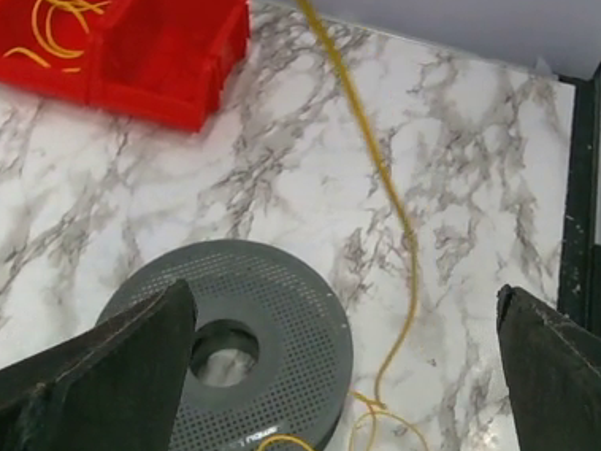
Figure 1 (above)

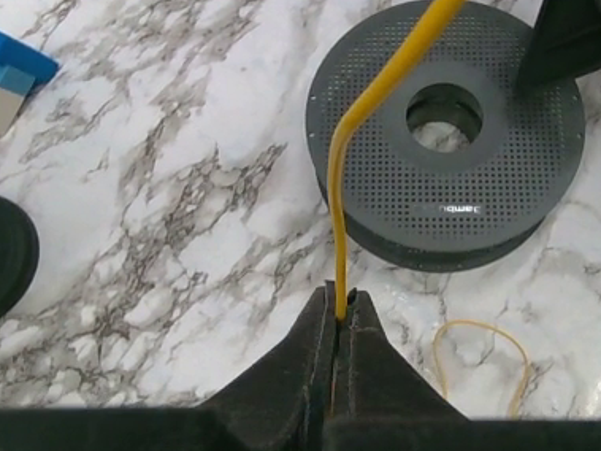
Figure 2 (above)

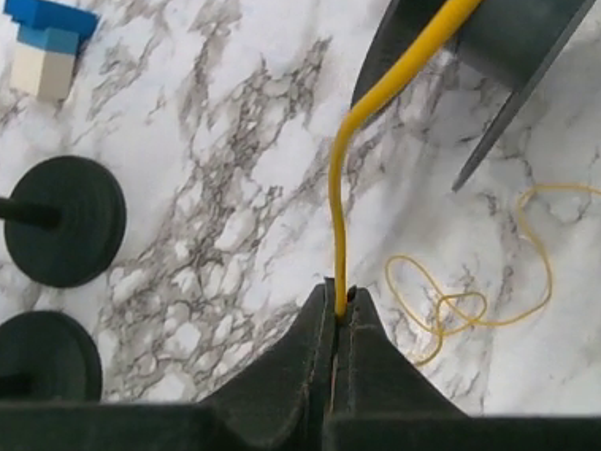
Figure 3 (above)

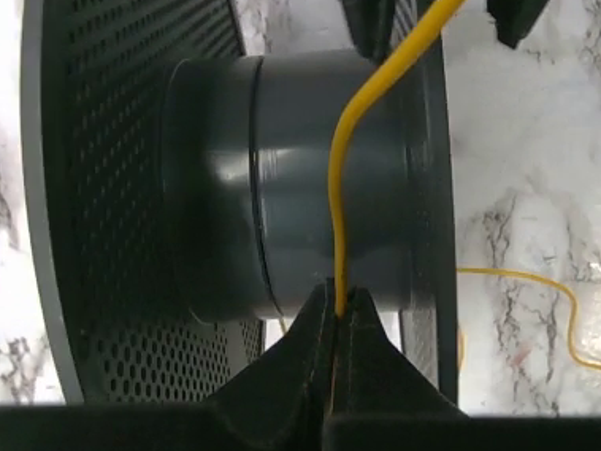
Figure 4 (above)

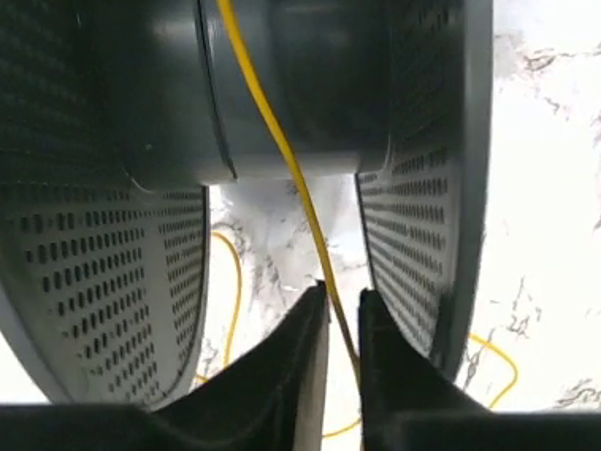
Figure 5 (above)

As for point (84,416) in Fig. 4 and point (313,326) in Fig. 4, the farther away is point (313,326) in Fig. 4.
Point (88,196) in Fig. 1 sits 64 centimetres from the camera.
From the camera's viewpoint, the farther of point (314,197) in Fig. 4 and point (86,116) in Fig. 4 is point (314,197) in Fig. 4.
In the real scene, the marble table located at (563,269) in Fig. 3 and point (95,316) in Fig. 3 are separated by 37 centimetres, point to point.
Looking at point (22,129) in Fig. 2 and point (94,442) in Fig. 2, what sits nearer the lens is point (94,442) in Fig. 2.
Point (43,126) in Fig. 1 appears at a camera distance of 68 centimetres.
